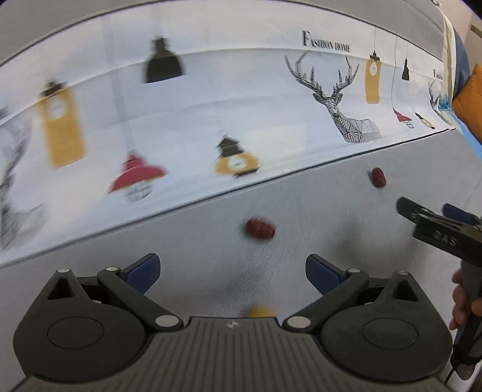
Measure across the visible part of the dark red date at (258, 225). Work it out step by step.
Real span ≈ 2.5 cm
Edge pixels: (258, 240), (259, 217)
Span in the image = √((259 − 258)² + (240 − 217)²) = 23 px
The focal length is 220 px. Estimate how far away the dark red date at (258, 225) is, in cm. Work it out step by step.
Distance from the camera = focal length × real span ÷ span in the image = 220 × 2.5 ÷ 23 = 23.9 cm
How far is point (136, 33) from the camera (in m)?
0.212
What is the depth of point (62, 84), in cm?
20.6
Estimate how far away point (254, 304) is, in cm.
20.1
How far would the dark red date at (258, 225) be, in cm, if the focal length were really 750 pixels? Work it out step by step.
Distance from the camera = focal length × real span ÷ span in the image = 750 × 2.5 ÷ 23 = 81.5 cm
